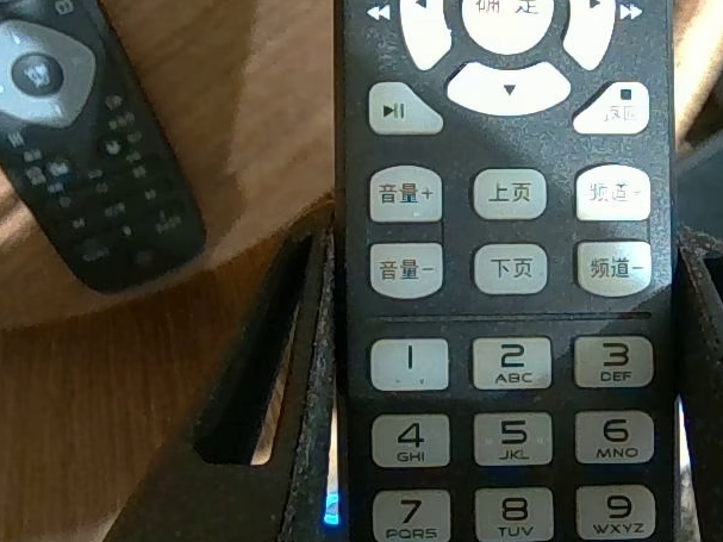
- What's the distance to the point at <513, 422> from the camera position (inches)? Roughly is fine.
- Close to 4 in.
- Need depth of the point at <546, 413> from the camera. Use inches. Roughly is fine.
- Looks like 4 in.
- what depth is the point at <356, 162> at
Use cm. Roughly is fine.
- That's 9 cm.
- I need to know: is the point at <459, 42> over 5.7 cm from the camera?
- yes
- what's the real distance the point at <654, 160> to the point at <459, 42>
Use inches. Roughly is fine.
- They're about 1 in apart.
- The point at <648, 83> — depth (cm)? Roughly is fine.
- The depth is 9 cm.
